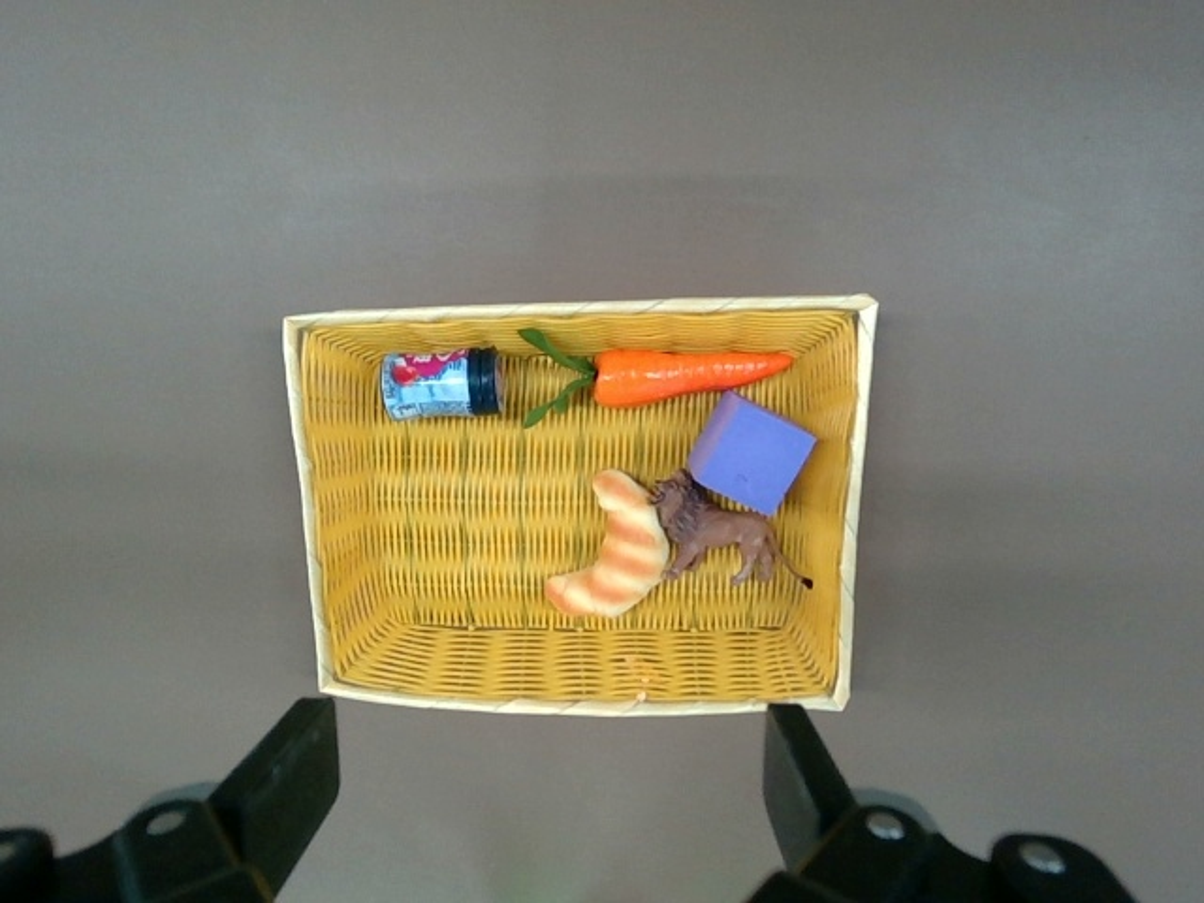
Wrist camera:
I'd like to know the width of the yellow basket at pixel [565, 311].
Approx. 382 mm
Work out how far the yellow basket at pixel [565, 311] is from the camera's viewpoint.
Approx. 470 mm
